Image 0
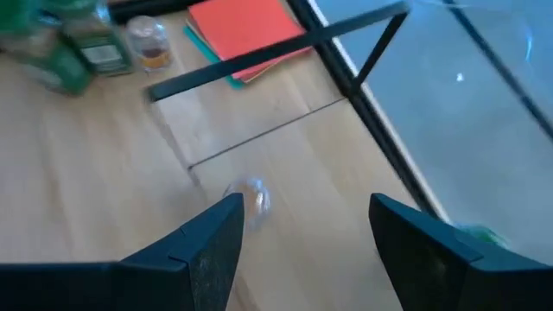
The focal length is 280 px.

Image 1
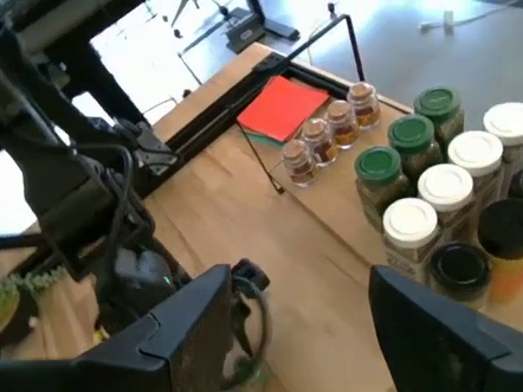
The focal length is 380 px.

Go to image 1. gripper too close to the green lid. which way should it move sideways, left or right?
Left.
